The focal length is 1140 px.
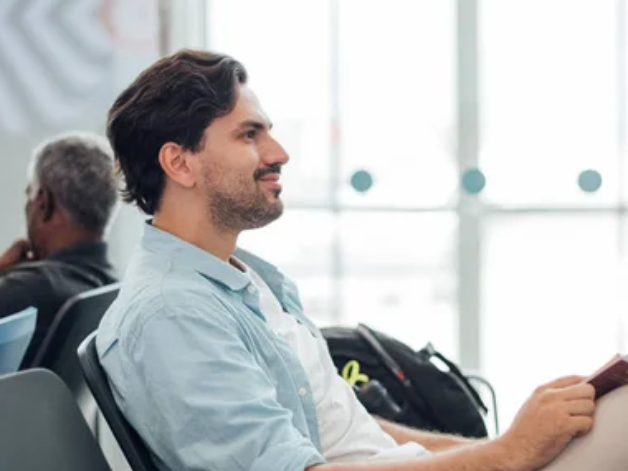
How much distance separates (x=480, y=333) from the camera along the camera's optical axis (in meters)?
3.26

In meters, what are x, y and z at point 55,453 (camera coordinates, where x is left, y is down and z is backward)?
(0.33, 0.28, -1.47)

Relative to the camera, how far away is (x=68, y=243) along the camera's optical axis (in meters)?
2.85

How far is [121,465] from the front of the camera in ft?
11.3

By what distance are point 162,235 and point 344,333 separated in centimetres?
101

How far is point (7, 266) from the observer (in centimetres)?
287

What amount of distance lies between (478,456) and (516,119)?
5.95ft

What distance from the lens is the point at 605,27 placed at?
317cm

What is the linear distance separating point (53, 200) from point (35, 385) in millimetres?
1405

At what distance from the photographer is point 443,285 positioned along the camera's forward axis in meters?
3.28

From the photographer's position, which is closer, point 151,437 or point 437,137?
point 151,437

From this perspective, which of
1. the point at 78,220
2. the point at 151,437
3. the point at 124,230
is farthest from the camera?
the point at 124,230

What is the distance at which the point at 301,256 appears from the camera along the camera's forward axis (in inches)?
132

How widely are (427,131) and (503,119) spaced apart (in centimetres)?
22

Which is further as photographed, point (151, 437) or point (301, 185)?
point (301, 185)

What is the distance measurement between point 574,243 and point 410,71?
68 centimetres

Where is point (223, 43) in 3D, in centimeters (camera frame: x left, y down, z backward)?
(26, -56, -335)

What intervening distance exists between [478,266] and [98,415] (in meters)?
1.14

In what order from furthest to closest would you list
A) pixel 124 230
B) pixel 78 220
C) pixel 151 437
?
pixel 124 230, pixel 78 220, pixel 151 437

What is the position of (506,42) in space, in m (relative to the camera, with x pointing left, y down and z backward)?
(-0.54, -0.54, -3.20)

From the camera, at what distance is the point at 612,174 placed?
319cm

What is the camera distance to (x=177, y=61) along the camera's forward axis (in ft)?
6.18
